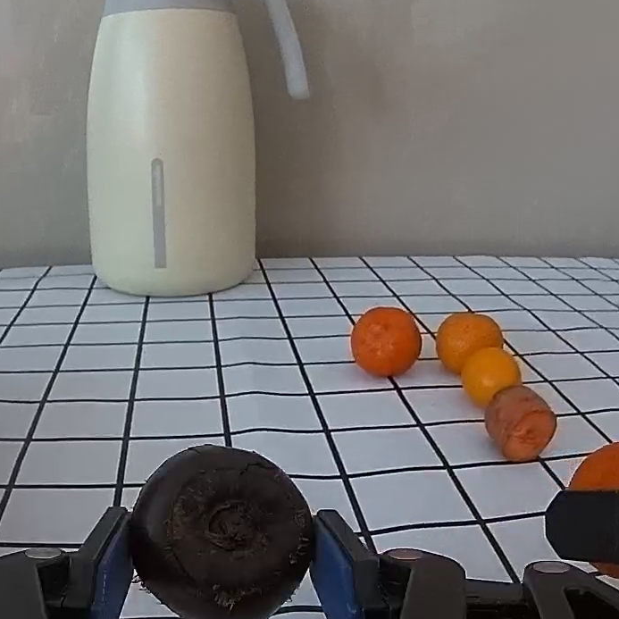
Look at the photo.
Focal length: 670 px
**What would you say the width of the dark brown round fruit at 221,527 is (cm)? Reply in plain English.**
The true width of the dark brown round fruit at 221,527 is 3.9 cm.

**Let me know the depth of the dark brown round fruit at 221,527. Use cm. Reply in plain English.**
From where the picture was taken, the dark brown round fruit at 221,527 is about 13.6 cm away.

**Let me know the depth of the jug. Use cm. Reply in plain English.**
In camera coordinates, the jug has a depth of 44.3 cm.

